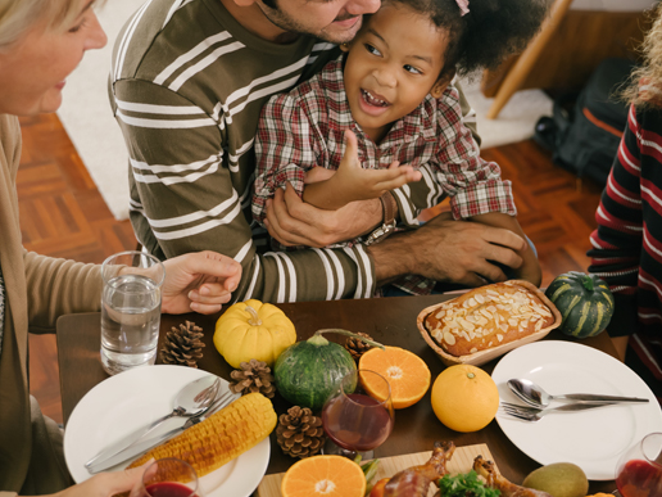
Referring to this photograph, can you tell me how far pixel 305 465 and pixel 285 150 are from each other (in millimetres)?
808

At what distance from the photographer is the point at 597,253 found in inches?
81.2

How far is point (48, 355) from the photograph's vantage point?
260 centimetres

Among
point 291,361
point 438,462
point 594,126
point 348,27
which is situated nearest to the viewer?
point 438,462

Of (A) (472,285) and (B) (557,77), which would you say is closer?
(A) (472,285)

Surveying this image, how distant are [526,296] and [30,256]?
1.03m

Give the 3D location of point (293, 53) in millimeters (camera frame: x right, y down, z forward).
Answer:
(-85, -441, 1735)

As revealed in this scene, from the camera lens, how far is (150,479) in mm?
1017

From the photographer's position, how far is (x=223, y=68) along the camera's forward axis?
1.62 metres

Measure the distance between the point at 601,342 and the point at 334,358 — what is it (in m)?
0.62

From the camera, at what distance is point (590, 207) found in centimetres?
364

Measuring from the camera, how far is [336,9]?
1548 millimetres

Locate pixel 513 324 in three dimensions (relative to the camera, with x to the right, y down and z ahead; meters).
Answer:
(0.35, 0.15, 1.48)

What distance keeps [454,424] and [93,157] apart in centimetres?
257

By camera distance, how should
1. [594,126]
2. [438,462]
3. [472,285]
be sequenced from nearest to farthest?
[438,462] → [472,285] → [594,126]

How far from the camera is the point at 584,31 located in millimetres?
3936

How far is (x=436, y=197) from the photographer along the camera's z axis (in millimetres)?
2059

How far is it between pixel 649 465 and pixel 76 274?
1.13 meters

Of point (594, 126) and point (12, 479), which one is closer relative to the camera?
point (12, 479)

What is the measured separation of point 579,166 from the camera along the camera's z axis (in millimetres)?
3706

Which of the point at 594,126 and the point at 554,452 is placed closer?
the point at 554,452

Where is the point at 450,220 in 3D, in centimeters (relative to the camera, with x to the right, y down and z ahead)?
(32, -7, 202)

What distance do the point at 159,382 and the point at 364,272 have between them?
2.10ft
